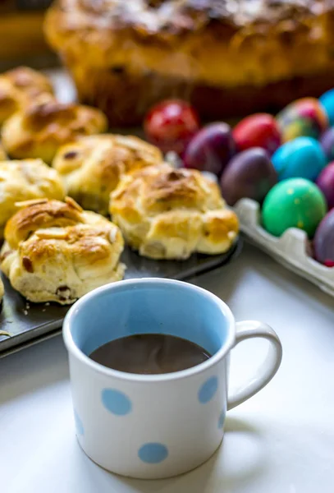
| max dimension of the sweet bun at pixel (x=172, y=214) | 9 cm |
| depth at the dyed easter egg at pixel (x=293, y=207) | 62 cm |
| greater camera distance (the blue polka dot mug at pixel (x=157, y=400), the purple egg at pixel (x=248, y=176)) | the purple egg |
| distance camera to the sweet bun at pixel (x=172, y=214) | 60 cm |
